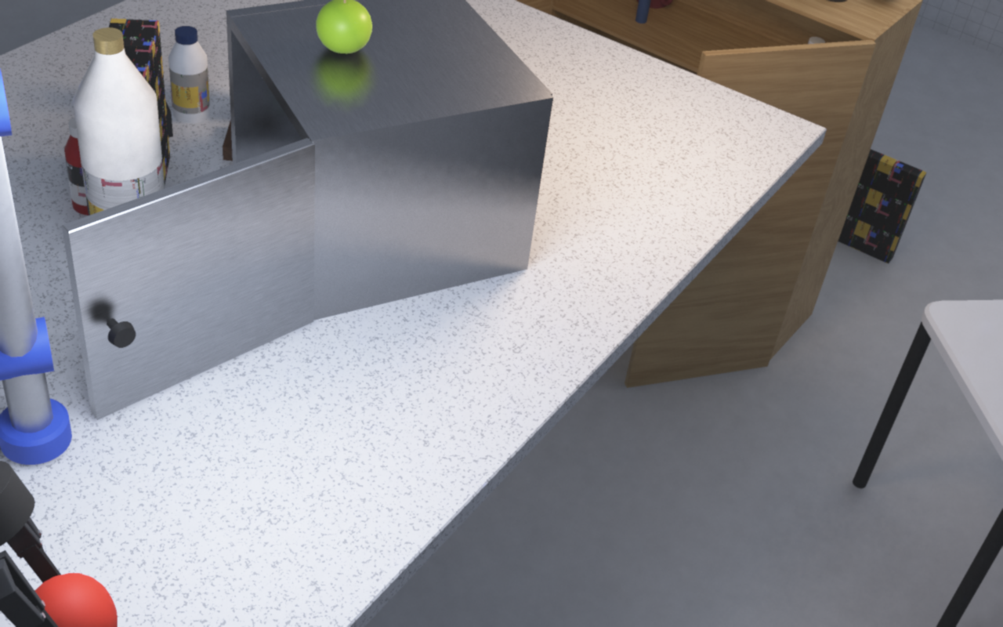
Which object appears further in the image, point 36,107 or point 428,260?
point 36,107

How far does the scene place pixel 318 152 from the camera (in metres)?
1.32

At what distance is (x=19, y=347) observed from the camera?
3.839 ft

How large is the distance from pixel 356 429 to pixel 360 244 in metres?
0.22

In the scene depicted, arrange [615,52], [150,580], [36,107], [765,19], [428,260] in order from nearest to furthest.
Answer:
1. [150,580]
2. [428,260]
3. [36,107]
4. [615,52]
5. [765,19]

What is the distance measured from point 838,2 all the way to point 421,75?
118.3 centimetres

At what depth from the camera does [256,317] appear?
1397 millimetres

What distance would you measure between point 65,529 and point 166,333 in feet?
0.74

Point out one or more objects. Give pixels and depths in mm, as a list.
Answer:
- bottle [189,77]: 1711 mm

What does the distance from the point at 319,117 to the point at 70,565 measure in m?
0.52

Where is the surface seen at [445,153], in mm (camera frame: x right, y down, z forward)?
(-63, -180, 1404)

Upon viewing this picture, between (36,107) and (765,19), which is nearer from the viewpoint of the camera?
(36,107)

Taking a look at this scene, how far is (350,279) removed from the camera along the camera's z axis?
4.792 ft

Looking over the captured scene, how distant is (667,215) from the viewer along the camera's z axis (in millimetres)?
1710

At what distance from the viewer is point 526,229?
154.2 centimetres

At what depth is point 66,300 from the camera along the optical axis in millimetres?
1457

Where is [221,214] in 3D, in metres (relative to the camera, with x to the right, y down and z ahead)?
(-0.285, -0.101, 1.273)

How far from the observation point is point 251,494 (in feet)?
4.16
